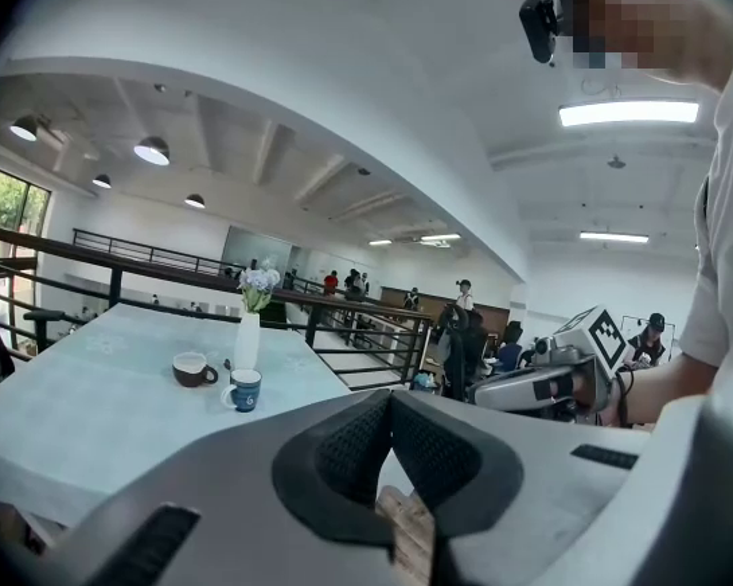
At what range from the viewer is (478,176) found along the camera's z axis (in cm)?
238.0

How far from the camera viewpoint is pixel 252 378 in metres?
0.47

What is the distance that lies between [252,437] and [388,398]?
0.07 metres

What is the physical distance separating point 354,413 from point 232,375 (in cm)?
51.0

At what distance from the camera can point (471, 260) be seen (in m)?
4.99

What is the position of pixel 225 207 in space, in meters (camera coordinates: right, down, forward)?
(-4.021, -2.363, 4.978)

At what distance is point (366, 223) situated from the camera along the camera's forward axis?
19.515ft

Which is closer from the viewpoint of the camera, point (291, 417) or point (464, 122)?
point (291, 417)

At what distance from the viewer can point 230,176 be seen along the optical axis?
4.76 metres

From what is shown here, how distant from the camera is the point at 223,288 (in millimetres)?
1124

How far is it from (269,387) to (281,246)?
6.34m

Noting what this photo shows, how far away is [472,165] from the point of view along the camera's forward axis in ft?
7.47

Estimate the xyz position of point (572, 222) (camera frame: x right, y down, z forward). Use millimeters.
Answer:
(4155, -1465, 2808)

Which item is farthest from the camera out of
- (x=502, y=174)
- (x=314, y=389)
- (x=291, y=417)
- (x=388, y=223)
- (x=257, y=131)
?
(x=388, y=223)

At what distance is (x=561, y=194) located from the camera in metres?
2.34

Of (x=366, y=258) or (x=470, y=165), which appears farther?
(x=366, y=258)

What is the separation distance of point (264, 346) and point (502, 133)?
3414 mm

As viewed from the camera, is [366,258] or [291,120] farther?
[366,258]

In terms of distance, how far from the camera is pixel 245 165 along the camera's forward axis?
169.58 inches

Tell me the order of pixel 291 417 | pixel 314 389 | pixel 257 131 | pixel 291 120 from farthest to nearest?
pixel 257 131, pixel 291 120, pixel 314 389, pixel 291 417

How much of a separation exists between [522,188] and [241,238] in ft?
23.49

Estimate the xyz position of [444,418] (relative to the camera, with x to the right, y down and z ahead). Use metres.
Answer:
(0.030, 0.050, 0.069)

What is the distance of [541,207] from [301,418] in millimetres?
4689
